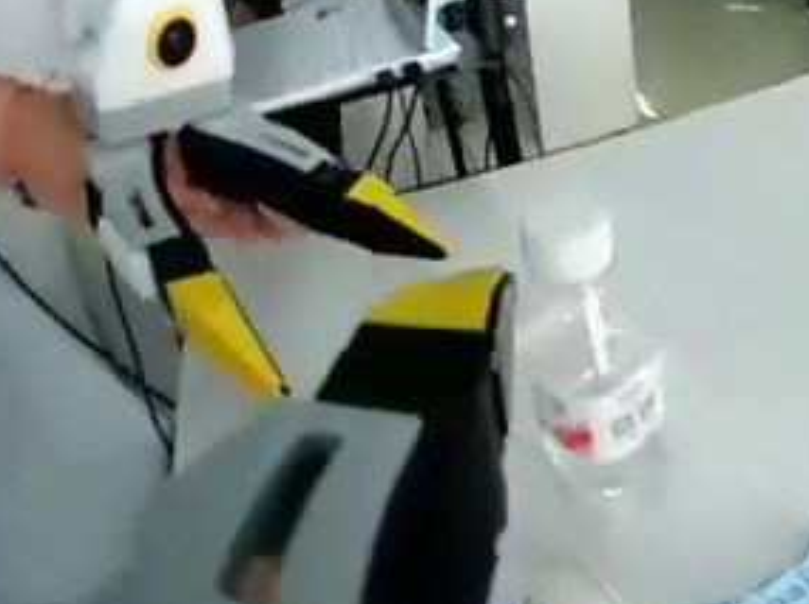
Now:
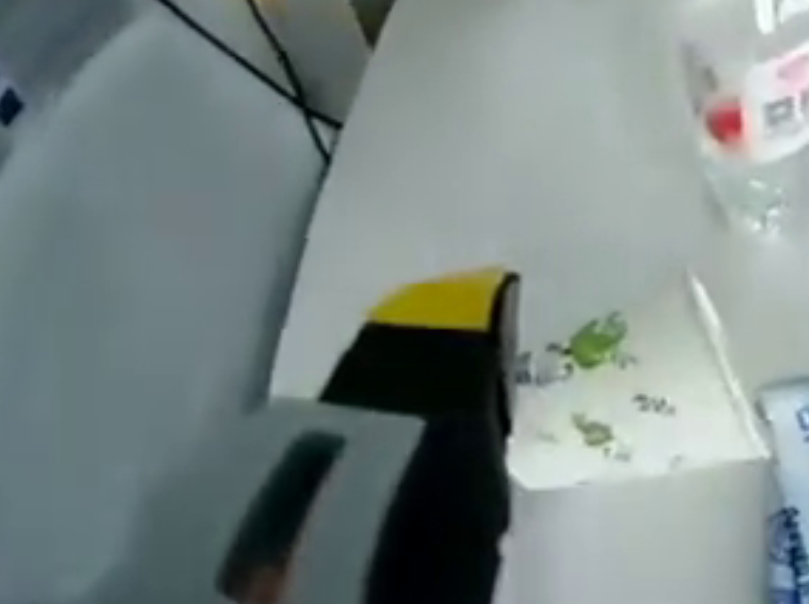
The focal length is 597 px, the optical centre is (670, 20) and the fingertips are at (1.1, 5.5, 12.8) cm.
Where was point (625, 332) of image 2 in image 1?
out of view
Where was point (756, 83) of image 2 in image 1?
[602, 410]
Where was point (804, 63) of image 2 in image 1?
[638, 388]
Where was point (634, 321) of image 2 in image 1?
[548, 603]
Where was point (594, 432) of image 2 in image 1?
out of view
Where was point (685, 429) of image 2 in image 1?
out of view
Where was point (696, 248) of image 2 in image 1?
[557, 524]
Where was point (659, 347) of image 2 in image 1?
out of view
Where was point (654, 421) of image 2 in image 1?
out of view
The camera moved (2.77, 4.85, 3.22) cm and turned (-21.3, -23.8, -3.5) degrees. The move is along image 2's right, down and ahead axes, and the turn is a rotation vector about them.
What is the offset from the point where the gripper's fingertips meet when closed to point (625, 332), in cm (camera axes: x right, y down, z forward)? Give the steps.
Same point in image 1: out of view, so can't triangulate
Depth by eye ≈ 16.7 cm
Right of the camera ≈ -1.4 cm
Down from the camera ≈ 9.7 cm
Offset = (right, down, depth) − fingertips = (-1.4, 9.7, 16.7) − (1.1, 5.5, 12.8) = (-2.5, 4.2, 3.9) cm
Would closing now pinch that exact spot? no
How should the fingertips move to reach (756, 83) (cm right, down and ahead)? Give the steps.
Same point in image 1: (602, 410)
Lens distortion: too large to triangulate
Depth by eye ≈ 19.4 cm
Right of the camera = (x − centre x) × depth / focal length = (756 − 670) × 19.4 / 597 = 2.8 cm
Down from the camera = (y − centre y) × depth / focal length = (83 − 20) × 19.4 / 597 = 2.0 cm
Offset = (right, down, depth) − fingertips = (2.8, 2.0, 19.4) − (1.1, 5.5, 12.8) = (1.7, -3.5, 6.6) cm
Would closing now pinch that exact spot? no
